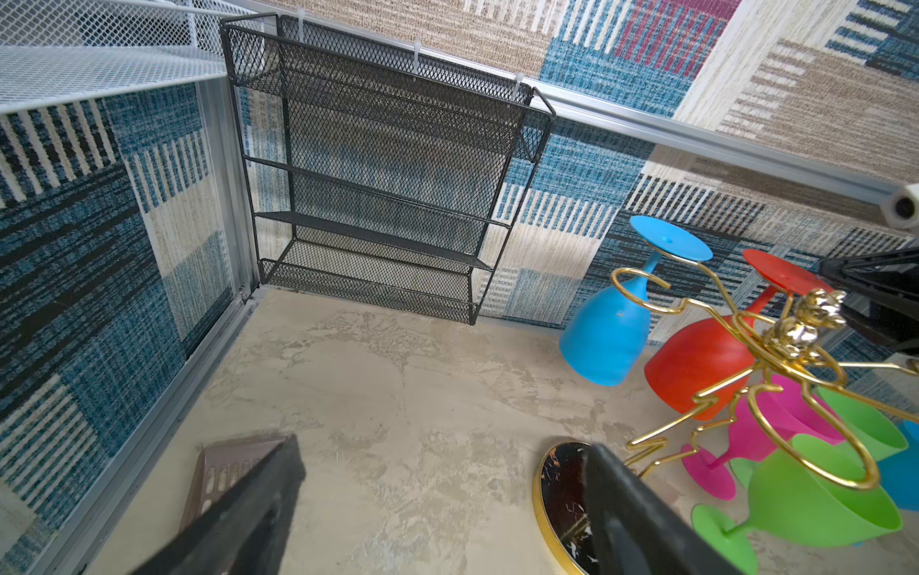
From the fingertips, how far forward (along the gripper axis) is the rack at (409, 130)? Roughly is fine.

0.43m.

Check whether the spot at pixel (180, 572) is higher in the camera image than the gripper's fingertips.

No.

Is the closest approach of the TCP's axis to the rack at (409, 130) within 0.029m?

No.

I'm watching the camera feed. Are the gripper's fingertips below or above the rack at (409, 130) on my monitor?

Below.

